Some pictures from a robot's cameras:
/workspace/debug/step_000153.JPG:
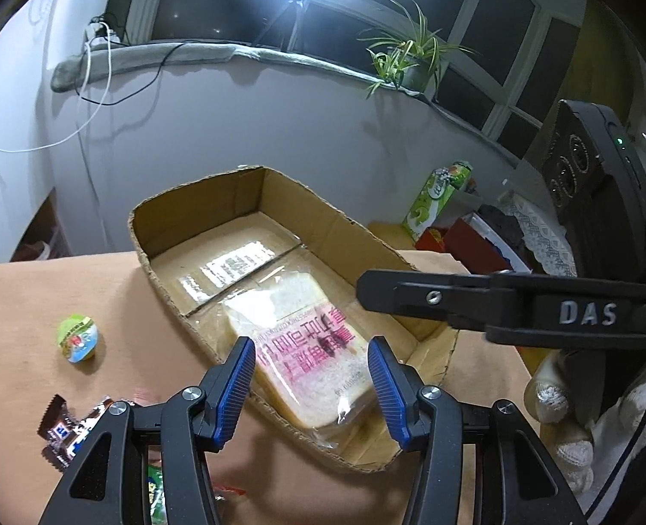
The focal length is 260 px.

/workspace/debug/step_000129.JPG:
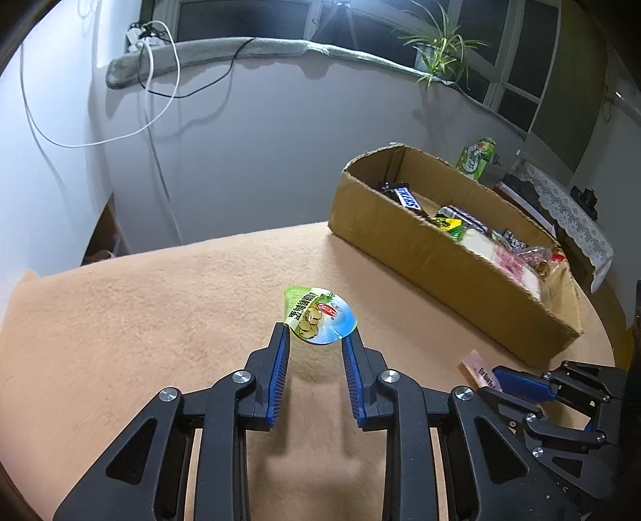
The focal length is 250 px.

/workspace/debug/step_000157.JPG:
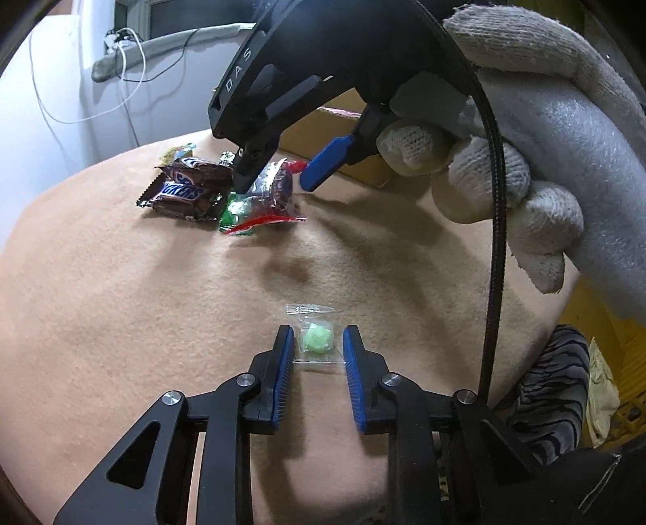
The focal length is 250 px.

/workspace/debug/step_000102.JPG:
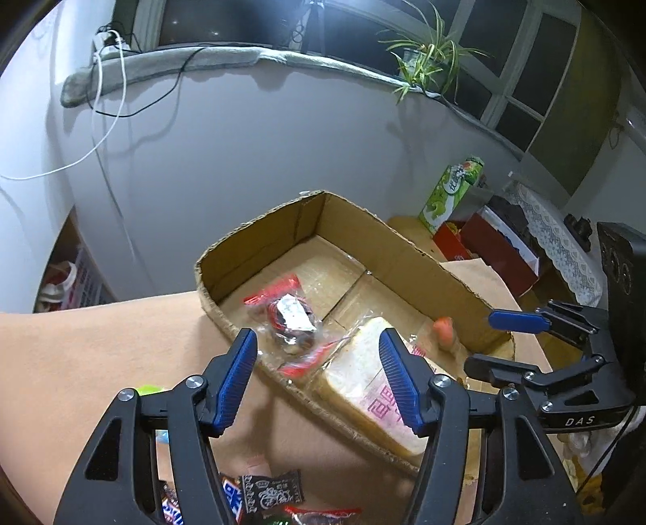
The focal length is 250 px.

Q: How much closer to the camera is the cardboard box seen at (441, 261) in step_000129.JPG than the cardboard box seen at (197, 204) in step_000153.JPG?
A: 7.4 centimetres.
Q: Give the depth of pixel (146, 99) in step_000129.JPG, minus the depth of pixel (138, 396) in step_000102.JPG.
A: 26.5 centimetres.
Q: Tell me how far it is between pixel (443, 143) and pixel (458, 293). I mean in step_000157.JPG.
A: About 11.8 centimetres.
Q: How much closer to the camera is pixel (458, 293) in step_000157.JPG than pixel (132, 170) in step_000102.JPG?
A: 24.7 centimetres.
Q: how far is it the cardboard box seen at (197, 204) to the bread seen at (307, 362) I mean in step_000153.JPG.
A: About 18.3 centimetres.
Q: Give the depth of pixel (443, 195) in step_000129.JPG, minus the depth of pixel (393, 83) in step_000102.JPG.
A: -16.0 centimetres.
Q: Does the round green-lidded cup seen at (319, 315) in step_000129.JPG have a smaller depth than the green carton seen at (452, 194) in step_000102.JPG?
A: Yes.
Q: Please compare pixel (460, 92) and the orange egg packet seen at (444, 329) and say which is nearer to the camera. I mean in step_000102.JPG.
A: The orange egg packet seen at (444, 329).
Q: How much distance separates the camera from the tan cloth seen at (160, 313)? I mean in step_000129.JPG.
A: About 14.1 centimetres.
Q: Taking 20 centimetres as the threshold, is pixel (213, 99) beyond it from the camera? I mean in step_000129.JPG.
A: Yes.
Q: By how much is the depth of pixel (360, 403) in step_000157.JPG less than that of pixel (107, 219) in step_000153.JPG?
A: 45.4 centimetres.
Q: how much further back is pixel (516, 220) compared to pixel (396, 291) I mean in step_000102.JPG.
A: About 53.3 centimetres.
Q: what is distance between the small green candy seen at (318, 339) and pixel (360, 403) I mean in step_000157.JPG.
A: About 5.3 centimetres.
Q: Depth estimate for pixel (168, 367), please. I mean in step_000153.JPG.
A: About 15.9 centimetres.
